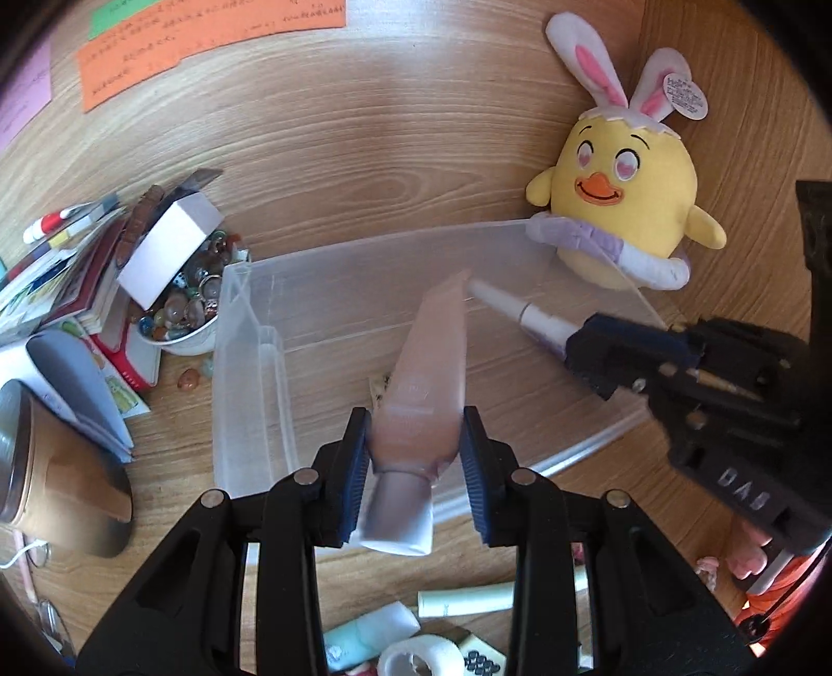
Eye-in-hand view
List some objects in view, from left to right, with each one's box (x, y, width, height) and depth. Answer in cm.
- white small box: [118, 192, 105, 118]; 15.1 cm
- bowl of beads: [131, 230, 118, 126]; 17.1 cm
- clear plastic box: [213, 220, 448, 302]; 23.1 cm
- yellow chick plush toy: [526, 13, 200, 277]; 20.0 cm

